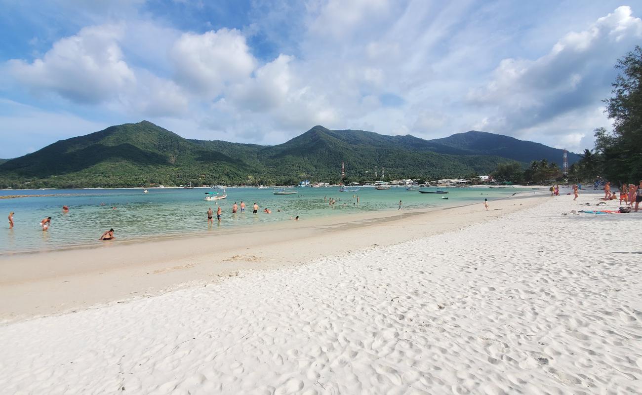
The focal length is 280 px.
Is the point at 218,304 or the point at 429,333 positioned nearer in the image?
the point at 429,333

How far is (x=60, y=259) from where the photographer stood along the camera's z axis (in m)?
12.3

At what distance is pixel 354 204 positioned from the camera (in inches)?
1750

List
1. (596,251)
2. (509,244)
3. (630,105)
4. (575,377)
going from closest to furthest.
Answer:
(575,377)
(596,251)
(509,244)
(630,105)

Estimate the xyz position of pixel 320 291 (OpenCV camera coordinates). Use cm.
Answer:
(-1, 217, 635)

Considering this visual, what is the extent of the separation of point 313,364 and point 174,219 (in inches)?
1092

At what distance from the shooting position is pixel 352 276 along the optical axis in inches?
291

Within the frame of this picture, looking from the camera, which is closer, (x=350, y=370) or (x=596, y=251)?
(x=350, y=370)

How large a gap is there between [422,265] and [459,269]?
3.25 feet

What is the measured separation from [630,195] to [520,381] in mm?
23080

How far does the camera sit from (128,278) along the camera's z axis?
30.4ft

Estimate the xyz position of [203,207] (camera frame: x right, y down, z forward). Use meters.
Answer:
(-17.85, 1.53, 41.78)

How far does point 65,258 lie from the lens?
1264 centimetres

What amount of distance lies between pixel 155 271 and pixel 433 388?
10084mm

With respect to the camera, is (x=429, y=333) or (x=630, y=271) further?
(x=630, y=271)

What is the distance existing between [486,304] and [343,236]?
38.4ft

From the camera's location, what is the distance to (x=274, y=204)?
158 ft

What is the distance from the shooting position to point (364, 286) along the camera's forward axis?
6441 mm

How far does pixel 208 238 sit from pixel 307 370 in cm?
1544

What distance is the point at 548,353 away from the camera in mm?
3404

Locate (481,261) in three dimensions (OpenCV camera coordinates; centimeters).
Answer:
(445, 177, 764)

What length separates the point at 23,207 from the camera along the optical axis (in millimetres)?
50250

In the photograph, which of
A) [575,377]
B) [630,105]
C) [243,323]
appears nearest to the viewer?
[575,377]
